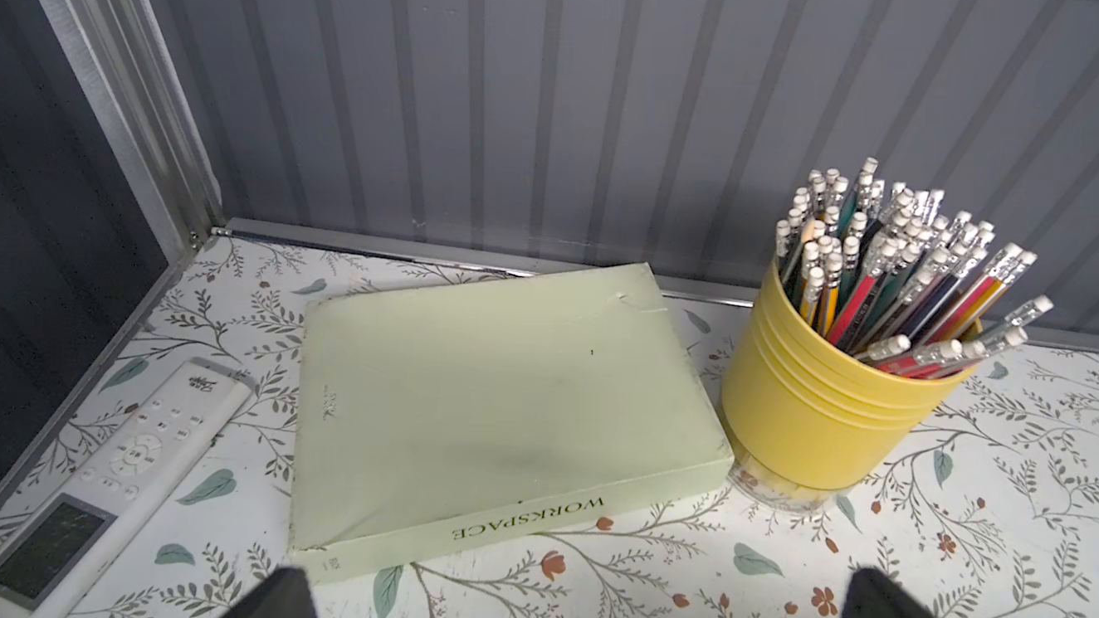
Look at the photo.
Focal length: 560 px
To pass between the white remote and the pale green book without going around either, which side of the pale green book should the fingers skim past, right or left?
Left.
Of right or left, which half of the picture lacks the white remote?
Right.
